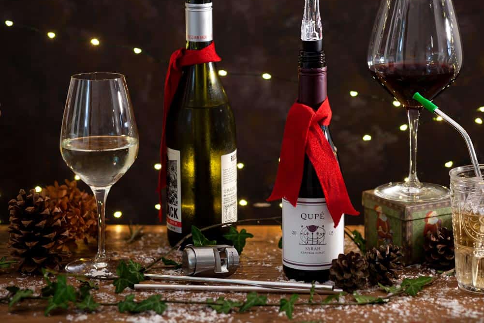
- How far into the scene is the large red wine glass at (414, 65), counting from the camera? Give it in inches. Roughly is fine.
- 52 inches
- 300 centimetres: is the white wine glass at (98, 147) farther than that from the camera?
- no
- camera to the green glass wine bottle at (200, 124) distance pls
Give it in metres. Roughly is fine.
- 1.42 metres
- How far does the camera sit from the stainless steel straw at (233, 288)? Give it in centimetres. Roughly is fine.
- 127 centimetres
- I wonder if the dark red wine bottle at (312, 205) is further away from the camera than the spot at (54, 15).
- no
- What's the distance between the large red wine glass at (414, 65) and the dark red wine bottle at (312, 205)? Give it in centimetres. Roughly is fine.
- 20 centimetres
